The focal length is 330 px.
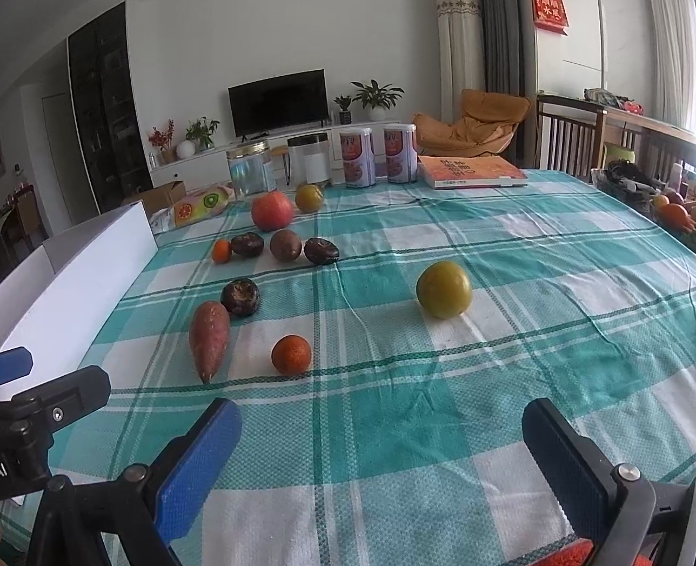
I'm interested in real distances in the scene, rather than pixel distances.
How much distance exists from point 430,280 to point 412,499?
179 mm

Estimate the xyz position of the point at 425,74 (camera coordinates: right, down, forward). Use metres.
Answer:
(0.650, -1.911, 2.539)

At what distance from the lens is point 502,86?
2113 millimetres

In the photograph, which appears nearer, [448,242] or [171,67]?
[448,242]

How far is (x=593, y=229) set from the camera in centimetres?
41.2

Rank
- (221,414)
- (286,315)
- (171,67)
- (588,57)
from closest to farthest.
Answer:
(221,414) → (286,315) → (588,57) → (171,67)

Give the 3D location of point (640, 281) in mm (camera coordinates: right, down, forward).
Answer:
(356, -9, 292)

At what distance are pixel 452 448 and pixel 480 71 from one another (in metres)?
2.98

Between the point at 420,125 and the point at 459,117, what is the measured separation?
0.78 meters

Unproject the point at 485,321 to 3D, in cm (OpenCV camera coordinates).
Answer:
(12.4, 3.4, 28.1)

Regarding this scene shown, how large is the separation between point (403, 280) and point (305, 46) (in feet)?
9.63

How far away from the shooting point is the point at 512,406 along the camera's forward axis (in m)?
0.20

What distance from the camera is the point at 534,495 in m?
0.14

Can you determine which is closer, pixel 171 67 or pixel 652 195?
pixel 652 195

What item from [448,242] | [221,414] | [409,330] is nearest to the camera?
[221,414]

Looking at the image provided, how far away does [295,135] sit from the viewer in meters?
2.64

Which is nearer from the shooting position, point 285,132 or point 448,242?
point 448,242

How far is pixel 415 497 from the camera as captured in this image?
6.32 inches

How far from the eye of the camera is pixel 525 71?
1.87 m

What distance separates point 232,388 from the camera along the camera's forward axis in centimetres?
25.0

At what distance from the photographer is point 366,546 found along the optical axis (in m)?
0.14

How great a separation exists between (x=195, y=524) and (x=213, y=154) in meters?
3.03

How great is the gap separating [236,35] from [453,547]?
335.6 cm
